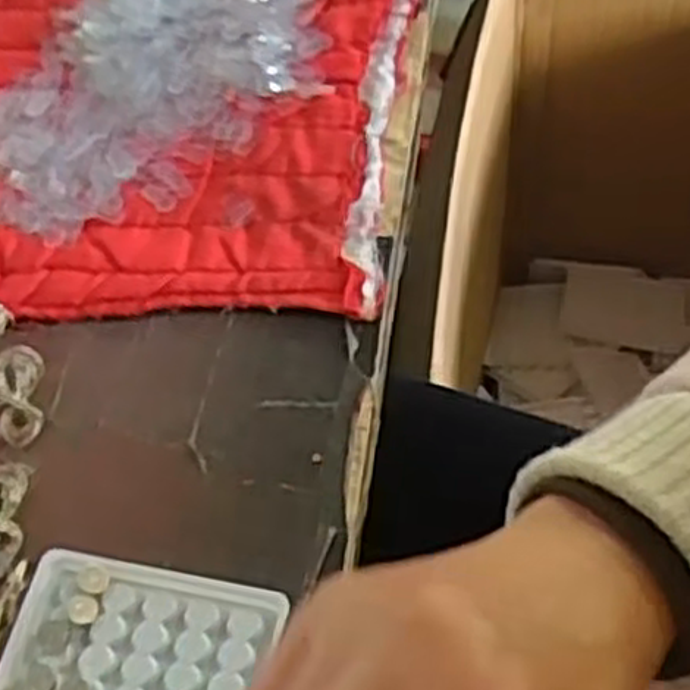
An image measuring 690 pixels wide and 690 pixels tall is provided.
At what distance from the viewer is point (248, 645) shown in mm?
369

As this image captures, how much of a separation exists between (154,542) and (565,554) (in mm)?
178

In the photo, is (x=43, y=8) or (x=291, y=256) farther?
(x=43, y=8)

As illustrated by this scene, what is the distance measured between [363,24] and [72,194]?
16.7 cm

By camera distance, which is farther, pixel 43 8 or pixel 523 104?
pixel 523 104

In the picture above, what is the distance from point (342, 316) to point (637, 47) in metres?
0.63

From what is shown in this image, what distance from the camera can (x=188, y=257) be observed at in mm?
466

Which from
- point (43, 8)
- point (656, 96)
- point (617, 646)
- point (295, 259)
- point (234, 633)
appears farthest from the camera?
point (656, 96)

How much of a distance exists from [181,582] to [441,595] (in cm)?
17.3

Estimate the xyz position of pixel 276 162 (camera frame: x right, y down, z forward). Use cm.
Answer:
(-3.1, -8.3, 49.6)

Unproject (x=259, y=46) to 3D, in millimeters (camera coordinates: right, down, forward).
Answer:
(-42, -145, 532)

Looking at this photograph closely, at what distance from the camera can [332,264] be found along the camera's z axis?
0.46 m

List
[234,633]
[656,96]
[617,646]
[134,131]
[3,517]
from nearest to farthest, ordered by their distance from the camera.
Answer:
[617,646] → [234,633] → [3,517] → [134,131] → [656,96]

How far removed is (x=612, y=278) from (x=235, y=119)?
0.79 metres

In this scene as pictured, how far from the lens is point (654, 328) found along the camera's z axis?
3.967 ft

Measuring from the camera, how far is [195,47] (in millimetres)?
530

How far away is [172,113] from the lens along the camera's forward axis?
512 mm

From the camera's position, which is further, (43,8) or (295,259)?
(43,8)

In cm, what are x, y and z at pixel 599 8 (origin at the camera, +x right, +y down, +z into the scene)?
(22.0, -28.8, 92.8)

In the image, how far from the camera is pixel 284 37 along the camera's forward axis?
1.755 ft

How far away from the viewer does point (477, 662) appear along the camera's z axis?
21.8 centimetres

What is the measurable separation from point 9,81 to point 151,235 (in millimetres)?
130

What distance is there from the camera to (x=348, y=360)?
436mm
